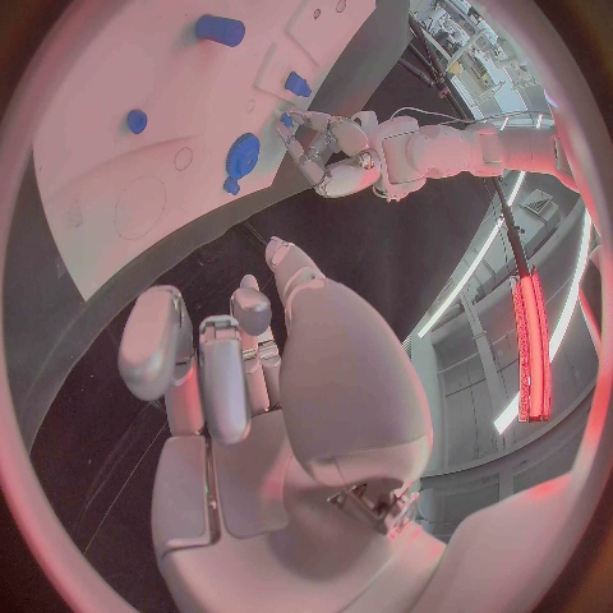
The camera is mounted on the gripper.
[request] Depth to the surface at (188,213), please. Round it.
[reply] Roughly 8 inches from the viewpoint.
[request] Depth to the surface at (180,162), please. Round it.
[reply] Roughly 5 inches from the viewpoint.
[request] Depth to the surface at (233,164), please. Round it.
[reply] Roughly 8 inches from the viewpoint.
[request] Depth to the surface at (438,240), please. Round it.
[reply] Roughly 27 inches from the viewpoint.
